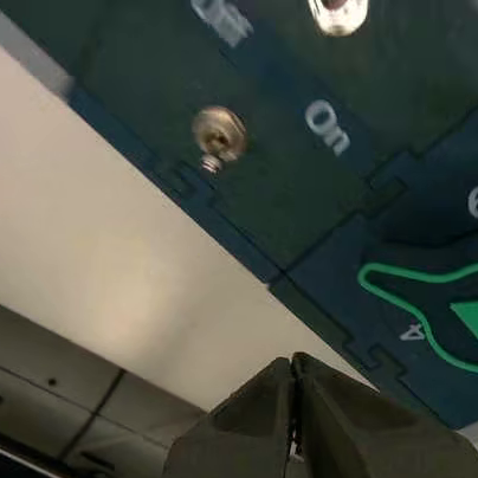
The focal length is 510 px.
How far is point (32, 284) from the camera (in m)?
0.340
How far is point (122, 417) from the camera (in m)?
0.507
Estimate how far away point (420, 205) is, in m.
0.163
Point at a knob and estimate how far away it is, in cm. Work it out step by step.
Pixel: (477, 315)
Edge pixels: (457, 241), (472, 371)
Size in pixels = √((472 - 457)² + (371 - 241)²) = 131 px
Physical size ≈ 4.3 cm
Depth = focal length × physical size / size in pixels = 510 × 4.3 / 131 = 16.7 cm
